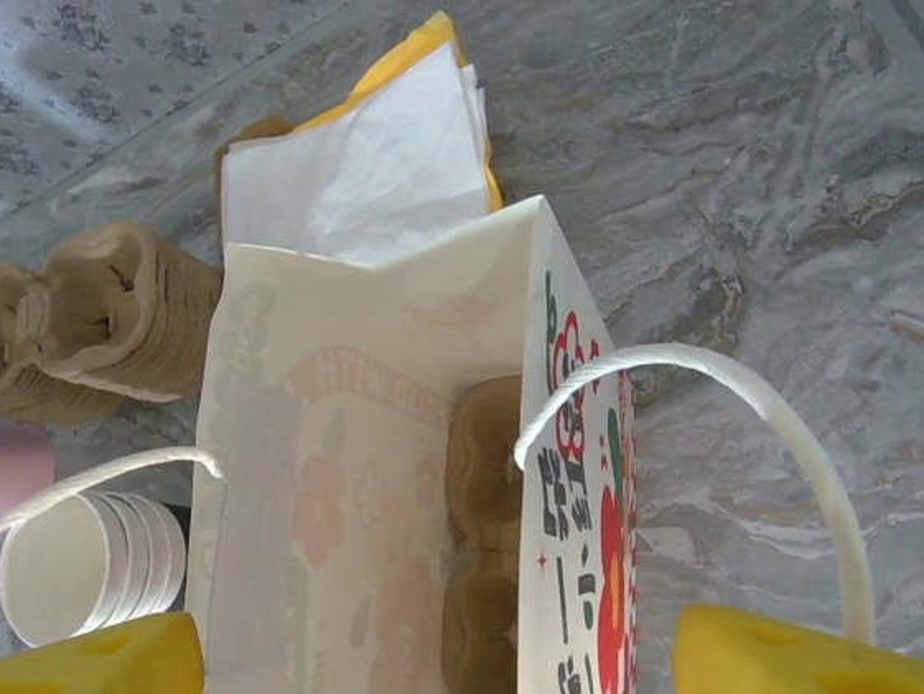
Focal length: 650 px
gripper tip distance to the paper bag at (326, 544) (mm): 176
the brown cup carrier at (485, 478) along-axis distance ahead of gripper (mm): 266
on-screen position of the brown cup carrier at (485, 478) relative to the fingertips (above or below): above
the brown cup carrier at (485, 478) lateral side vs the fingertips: right
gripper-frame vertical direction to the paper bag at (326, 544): down
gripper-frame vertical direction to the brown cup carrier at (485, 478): down
